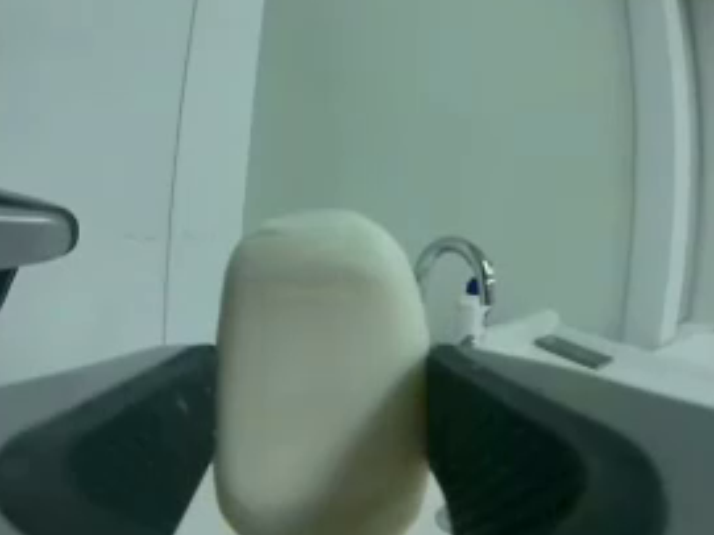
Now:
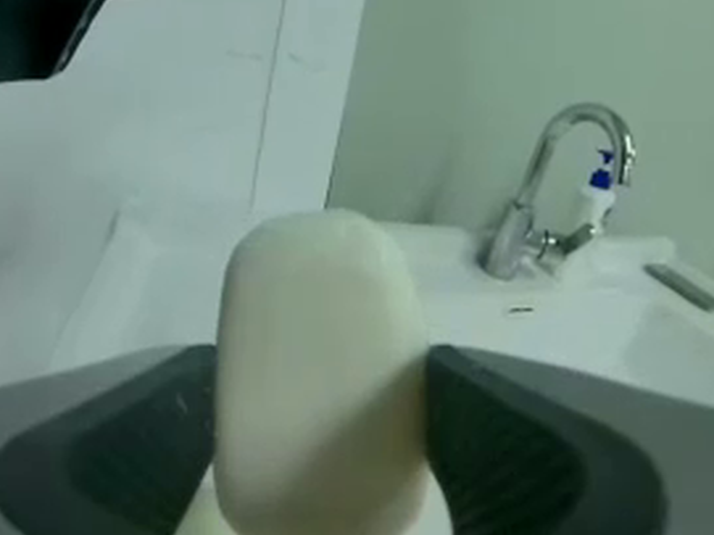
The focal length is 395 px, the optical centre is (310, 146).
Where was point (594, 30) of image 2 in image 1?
[451, 145]
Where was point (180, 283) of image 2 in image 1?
hidden
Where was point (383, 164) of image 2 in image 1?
hidden
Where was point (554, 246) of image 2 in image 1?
hidden
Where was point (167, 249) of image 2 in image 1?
hidden
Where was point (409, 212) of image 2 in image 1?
hidden
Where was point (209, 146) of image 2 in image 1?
[117, 326]
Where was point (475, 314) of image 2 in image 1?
hidden
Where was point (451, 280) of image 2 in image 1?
hidden
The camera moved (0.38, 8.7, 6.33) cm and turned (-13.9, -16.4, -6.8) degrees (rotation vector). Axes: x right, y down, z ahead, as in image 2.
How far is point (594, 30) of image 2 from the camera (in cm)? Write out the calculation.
Same point in image 1: (451, 145)
Lens distortion: too large to triangulate
Estimated depth ≈ 70.6 cm
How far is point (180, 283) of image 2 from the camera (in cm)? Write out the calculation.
Same point in image 1: hidden, so can't triangulate
Estimated depth ≈ 43.1 cm
